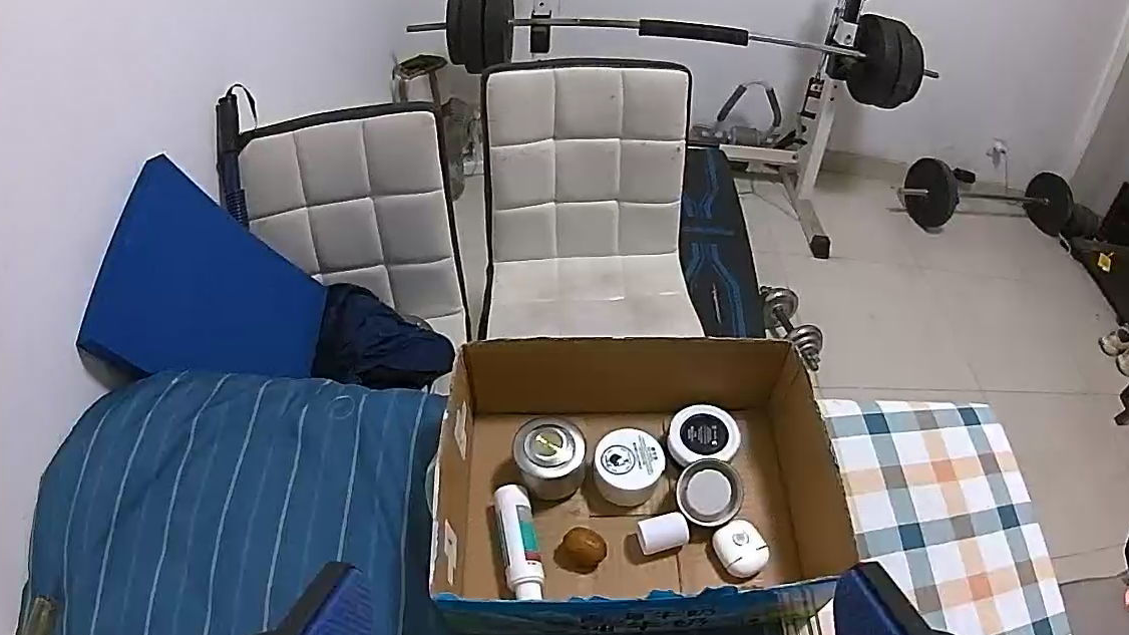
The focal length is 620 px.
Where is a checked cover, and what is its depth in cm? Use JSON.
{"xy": [927, 474], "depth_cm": 62.5}
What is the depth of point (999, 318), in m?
1.899
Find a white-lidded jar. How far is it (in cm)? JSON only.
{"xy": [628, 463], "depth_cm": 57.8}
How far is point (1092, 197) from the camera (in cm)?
228.8
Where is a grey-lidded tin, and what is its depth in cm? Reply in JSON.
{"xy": [709, 492], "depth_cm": 56.3}
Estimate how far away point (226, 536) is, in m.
0.520
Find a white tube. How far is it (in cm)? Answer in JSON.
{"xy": [518, 539], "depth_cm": 52.6}
